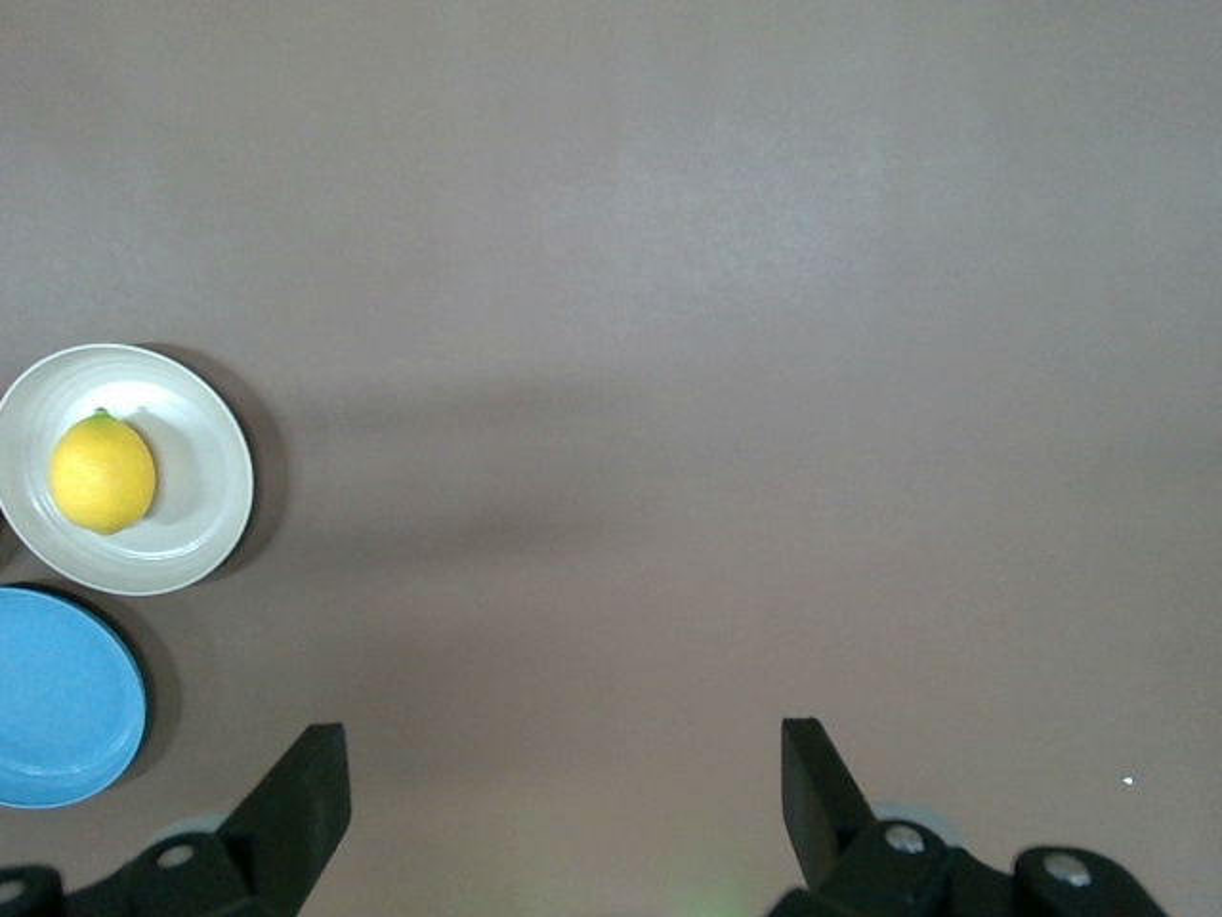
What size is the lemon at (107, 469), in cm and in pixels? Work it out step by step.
Actual span ~ 7.3 cm
Edges: (63, 514), (140, 437)
Span in pixels = sqrt((140 - 63)**2 + (514 - 437)**2) = 109 px
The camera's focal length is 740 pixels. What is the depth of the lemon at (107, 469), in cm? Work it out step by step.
Depth = focal length * actual span / span in pixels = 740 * 7.3 / 109 = 49.6 cm
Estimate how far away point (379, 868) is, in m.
0.650
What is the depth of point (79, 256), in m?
0.546
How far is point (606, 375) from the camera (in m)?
0.569
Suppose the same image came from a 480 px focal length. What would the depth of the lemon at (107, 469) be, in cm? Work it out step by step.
Depth = focal length * actual span / span in pixels = 480 * 7.3 / 109 = 32.1 cm
